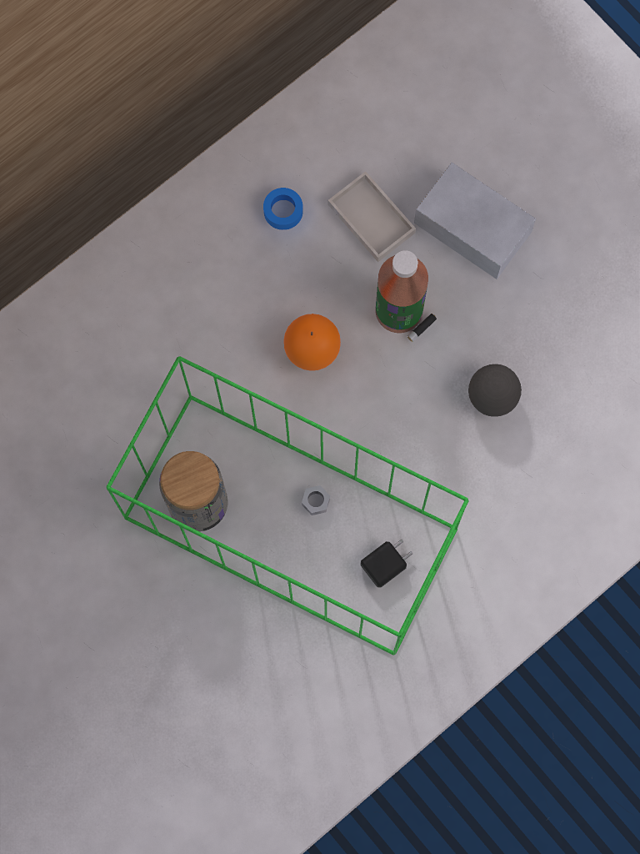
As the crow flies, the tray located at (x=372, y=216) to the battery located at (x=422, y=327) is 0.5 ft.
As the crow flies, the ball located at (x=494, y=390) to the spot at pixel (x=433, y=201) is 0.9 ft.
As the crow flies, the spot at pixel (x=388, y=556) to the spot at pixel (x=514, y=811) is 2.7 ft.
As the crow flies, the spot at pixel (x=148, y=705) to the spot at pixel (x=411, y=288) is 2.0 ft.
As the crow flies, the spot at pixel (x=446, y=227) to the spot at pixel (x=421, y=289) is 0.5 ft.
